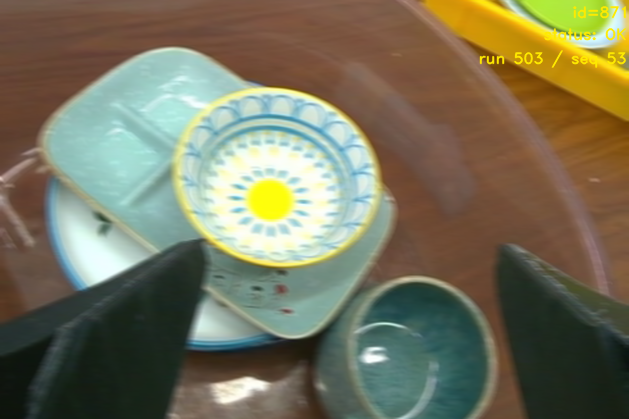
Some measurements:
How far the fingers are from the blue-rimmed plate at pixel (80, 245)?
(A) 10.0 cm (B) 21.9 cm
B
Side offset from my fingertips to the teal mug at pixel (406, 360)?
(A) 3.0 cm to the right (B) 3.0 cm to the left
A
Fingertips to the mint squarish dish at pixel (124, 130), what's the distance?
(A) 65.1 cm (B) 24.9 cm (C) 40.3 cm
B
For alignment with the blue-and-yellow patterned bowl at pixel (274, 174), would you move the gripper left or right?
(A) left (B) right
A
